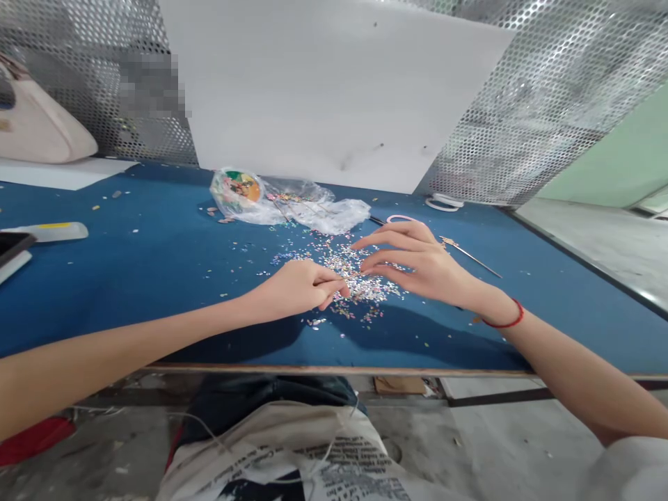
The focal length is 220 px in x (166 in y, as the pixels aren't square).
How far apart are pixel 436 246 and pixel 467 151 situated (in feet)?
1.87

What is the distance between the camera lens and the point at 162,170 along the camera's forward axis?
1.768 ft

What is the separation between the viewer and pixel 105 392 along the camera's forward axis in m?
0.76

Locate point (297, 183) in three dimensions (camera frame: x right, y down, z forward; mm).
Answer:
(-97, -228, 569)

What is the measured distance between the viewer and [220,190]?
38.7 cm

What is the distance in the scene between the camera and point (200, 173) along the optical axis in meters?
0.56

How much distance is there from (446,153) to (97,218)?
0.78 metres

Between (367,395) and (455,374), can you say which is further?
(367,395)

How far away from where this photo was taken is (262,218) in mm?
418

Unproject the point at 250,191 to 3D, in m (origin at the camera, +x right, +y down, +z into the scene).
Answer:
(-0.164, -0.152, 0.421)

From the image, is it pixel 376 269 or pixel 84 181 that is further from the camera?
pixel 84 181

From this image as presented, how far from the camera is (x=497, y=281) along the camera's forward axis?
40.4 cm

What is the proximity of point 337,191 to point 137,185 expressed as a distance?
0.47 meters

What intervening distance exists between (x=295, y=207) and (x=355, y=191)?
0.25 m

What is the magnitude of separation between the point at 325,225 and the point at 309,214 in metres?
0.06

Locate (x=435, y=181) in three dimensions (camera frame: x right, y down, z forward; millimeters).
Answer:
(300, -272, 694)

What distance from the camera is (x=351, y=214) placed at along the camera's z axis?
444mm

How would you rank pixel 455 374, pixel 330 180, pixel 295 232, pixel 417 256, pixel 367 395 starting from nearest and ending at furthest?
pixel 417 256, pixel 455 374, pixel 295 232, pixel 330 180, pixel 367 395

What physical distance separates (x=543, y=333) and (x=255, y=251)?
360 mm

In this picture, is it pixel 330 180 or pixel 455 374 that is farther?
pixel 330 180

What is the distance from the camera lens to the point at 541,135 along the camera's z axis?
61.1 cm

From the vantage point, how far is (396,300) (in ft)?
1.02

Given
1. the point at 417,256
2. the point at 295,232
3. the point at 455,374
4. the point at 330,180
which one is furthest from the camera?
the point at 330,180
